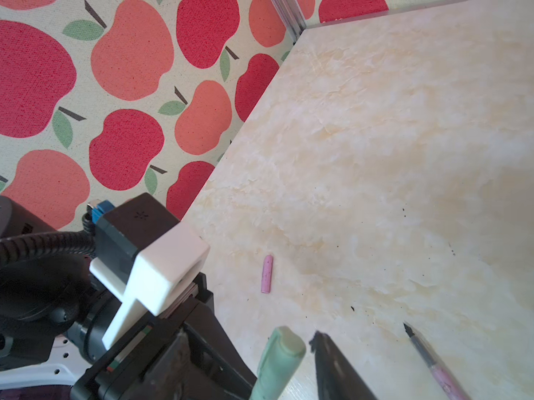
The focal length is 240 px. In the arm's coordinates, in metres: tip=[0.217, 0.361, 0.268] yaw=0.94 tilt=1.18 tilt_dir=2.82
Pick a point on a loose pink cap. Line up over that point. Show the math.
Loose pink cap: at (267, 274)
Going straight down, the gripper lands at: (268, 350)
Gap right in the image ≈ -0.145 m
Gap up in the image ≈ 0.133 m
Image right, in the arm's axes = (cos(yaw), sin(yaw)) = (cos(0.94), sin(0.94)) = (0.590, 0.808)
Image up, in the arm's axes = (-sin(yaw), cos(yaw)) = (-0.808, 0.590)
Move = gap right · image right + gap up · image up = -0.145 · (0.590, 0.808) + 0.133 · (-0.808, 0.590) = (-0.193, -0.039) m
Target = tip + move = (0.217, 0.361) + (-0.193, -0.039) = (0.024, 0.322) m
Distance to move = √((-0.193)² + (-0.039)²) = 0.197 m
Lined up before the move (within 0.02 m)? 0.197 ≥ 0.02, so no
